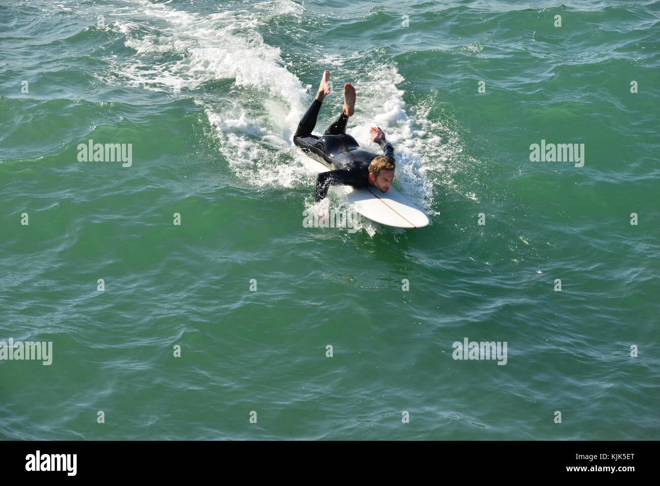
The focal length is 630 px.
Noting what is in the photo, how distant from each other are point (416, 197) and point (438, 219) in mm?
739

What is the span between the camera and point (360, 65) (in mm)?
17719

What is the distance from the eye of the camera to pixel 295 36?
1917 cm

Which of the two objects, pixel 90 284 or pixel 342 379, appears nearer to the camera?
pixel 342 379

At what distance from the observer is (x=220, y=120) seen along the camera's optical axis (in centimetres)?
1475

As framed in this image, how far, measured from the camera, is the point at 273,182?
13242mm

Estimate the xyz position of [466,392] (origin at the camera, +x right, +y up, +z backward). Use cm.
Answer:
(191, -209, -878)

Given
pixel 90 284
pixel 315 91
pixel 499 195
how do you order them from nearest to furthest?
pixel 90 284
pixel 499 195
pixel 315 91

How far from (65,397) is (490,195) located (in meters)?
8.74

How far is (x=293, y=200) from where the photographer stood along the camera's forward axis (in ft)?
41.8

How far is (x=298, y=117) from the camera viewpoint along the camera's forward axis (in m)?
15.4

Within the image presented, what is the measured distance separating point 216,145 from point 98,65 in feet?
17.9

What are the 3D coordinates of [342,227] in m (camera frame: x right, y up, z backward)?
(0.25, 0.29, -12.16)

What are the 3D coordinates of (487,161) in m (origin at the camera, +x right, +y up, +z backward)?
(3.49, 1.80, -13.93)

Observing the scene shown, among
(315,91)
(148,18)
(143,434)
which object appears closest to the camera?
(143,434)

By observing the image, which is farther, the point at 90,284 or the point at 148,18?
the point at 148,18

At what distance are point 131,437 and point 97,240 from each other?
4.58 metres

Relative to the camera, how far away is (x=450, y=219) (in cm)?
1228

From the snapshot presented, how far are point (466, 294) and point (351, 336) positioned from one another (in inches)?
85.8

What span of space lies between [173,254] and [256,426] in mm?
4157

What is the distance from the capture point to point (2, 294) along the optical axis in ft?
34.0

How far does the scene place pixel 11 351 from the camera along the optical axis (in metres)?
9.32

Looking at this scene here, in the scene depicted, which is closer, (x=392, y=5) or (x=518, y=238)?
(x=518, y=238)
